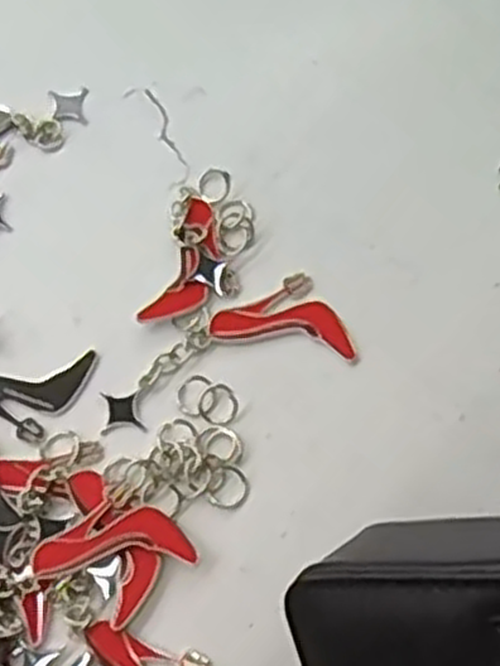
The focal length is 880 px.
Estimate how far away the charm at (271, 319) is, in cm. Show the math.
Opposite edges: (208, 328), (356, 351)
Real size ≈ 4.8 cm
Size in pixels = sqrt((356 - 208)^2 + (351 - 328)^2) = 150 px
Depth = focal length * real size / size in pixels = 880 * 4.8 / 150 = 28.2 cm
